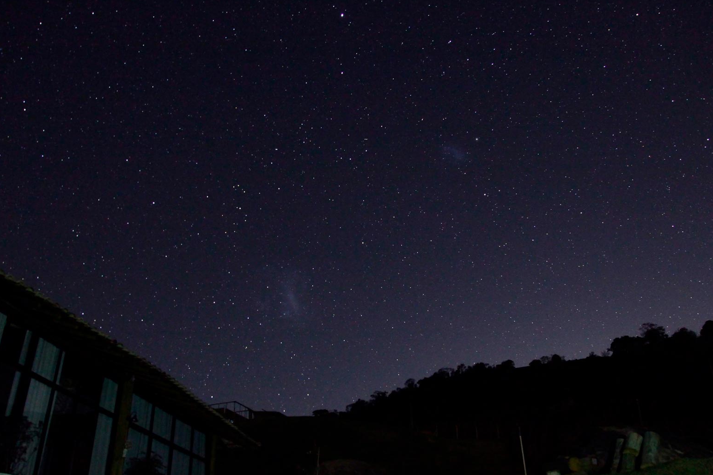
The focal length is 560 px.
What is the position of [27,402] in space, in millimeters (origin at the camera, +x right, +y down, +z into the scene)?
(-7564, 3800, 12618)

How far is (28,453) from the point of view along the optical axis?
40.9 feet

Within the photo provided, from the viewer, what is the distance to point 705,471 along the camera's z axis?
59.6 feet

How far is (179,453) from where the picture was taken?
20189 mm

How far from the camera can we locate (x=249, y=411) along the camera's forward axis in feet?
169

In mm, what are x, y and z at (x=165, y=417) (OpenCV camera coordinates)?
(-6806, 6406, 19534)

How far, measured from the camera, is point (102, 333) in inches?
531

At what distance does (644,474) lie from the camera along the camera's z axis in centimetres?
1834

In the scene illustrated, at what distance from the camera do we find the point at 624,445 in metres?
20.6

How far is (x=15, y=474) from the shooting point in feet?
38.3

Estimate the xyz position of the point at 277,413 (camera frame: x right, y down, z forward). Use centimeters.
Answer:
(-828, 1859, 5795)

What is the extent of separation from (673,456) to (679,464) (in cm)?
137

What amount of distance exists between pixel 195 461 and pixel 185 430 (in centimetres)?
147

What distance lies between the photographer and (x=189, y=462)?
20858 mm

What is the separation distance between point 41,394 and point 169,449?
286 inches

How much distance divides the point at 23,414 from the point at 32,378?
0.89m

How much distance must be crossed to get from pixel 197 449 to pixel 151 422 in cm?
409
